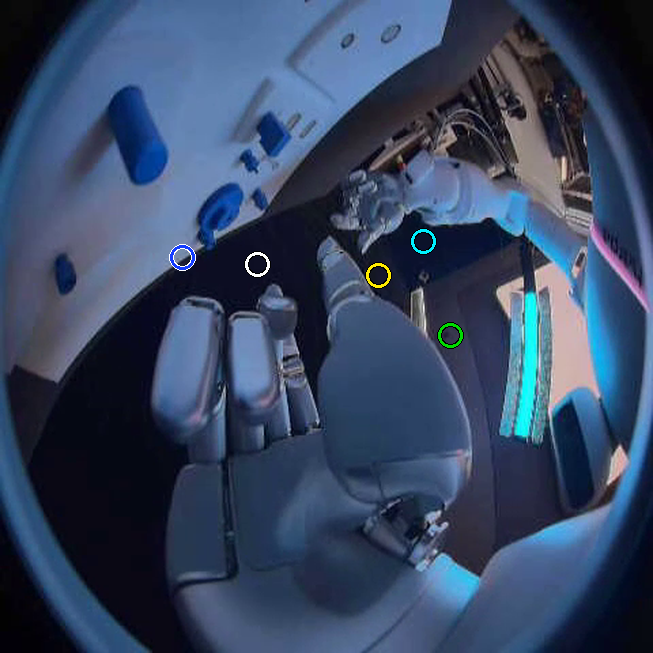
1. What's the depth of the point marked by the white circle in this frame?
71.3 centimetres from the camera.
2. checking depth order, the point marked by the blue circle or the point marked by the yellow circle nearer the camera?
The point marked by the blue circle, I think.
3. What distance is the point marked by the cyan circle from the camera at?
Approximately 230.0 centimetres.
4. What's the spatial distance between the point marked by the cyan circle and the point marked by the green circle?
Just about 117.4 centimetres.
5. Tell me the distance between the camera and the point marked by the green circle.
178.9 centimetres, roughly.
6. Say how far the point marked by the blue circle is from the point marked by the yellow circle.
Somewhere around 182.0 centimetres.
